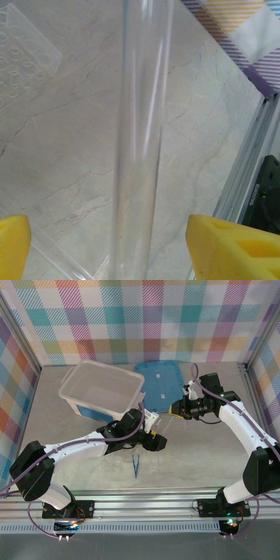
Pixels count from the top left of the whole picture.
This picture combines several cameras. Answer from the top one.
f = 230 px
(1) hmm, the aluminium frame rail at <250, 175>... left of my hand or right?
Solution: right
